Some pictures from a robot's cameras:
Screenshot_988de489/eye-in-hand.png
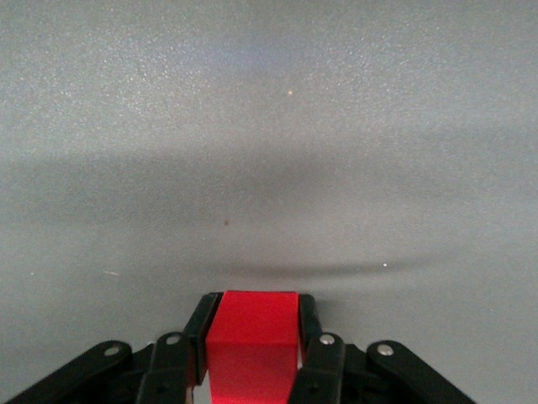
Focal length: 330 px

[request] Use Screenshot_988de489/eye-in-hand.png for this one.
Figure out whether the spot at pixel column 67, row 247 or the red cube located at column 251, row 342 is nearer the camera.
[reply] The red cube located at column 251, row 342.
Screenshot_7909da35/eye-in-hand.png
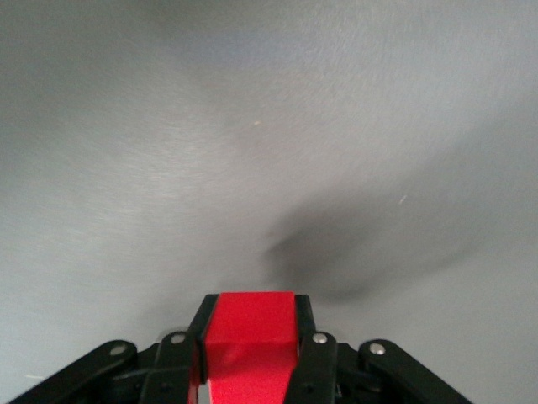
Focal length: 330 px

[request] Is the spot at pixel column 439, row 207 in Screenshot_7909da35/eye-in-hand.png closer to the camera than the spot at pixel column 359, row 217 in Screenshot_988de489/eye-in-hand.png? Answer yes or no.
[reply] No.
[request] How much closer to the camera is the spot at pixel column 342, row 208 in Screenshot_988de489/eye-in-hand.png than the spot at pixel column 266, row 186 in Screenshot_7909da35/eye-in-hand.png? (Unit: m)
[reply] 0.034m.
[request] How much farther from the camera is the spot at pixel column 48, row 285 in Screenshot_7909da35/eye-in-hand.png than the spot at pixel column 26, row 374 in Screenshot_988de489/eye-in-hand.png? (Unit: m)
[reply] 0.034m.
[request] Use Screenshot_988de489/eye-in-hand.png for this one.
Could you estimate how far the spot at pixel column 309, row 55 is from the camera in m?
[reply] 0.129m.
